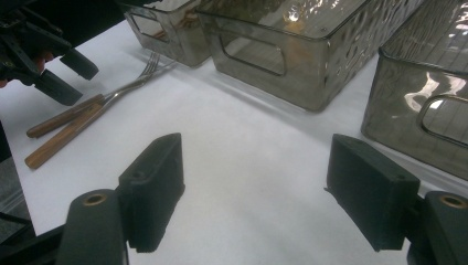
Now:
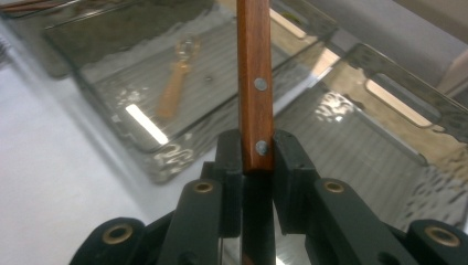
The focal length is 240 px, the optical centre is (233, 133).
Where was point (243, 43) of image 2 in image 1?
out of view
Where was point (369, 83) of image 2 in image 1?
out of view
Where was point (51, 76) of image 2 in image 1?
[192, 67]
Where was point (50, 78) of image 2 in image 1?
[191, 69]
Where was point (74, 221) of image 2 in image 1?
[250, 153]
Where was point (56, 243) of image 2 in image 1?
[242, 171]
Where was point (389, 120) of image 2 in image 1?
out of view
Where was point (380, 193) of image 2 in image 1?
out of view
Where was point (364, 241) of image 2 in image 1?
on the gripper
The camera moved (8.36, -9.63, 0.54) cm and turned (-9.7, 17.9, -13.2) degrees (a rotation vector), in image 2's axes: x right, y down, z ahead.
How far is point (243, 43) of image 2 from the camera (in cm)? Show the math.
Same point in image 1: out of view, so can't triangulate
Depth ≈ 11.2 cm
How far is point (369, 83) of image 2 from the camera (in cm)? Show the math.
Same point in image 1: out of view, so can't triangulate
Depth ≈ 29.0 cm
